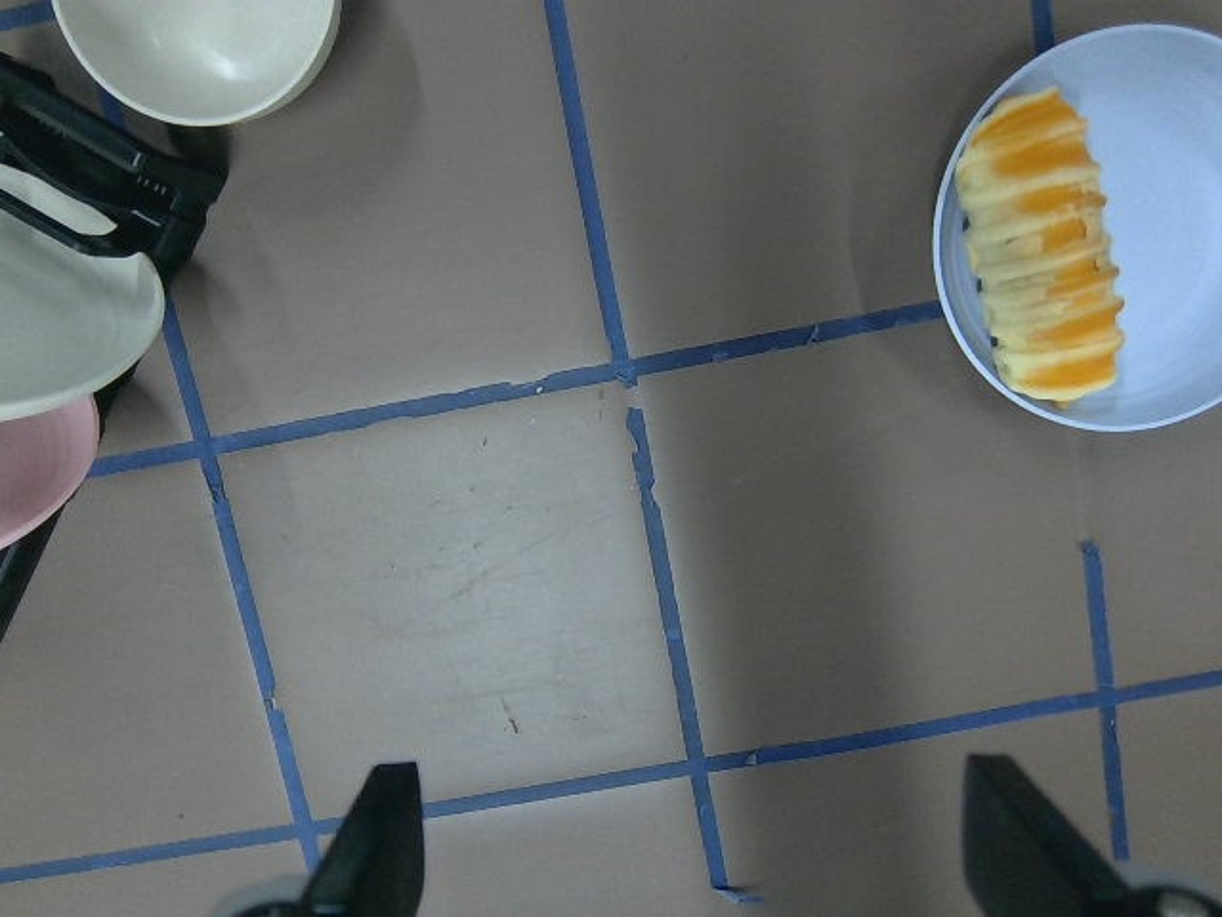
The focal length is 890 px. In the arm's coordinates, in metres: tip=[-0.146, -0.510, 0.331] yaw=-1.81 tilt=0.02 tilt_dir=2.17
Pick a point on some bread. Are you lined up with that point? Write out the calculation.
Bread: pixel (1033, 201)
Spot straight below the gripper: (650, 486)
Gap right in the picture ≈ 0.184 m
Gap up in the picture ≈ 0.142 m
Picture right, in the arm's axes = (cos(yaw), sin(yaw)) = (cos(-1.81), sin(-1.81)) = (-0.237, -0.972)
Picture up, in the arm's axes = (-sin(yaw), cos(yaw)) = (0.972, -0.237)
Move = gap right × picture right + gap up × picture up = 0.184 × (-0.237, -0.972) + 0.142 × (0.972, -0.237) = (0.094, -0.213) m
New position = tip + move = (-0.146, -0.510) + (0.094, -0.213) = (-0.052, -0.723) m
Length of the move = √(0.094² + (-0.213)²) = 0.233 m
Lined up (within 0.02 m)? 0.233 ≥ 0.02, so no
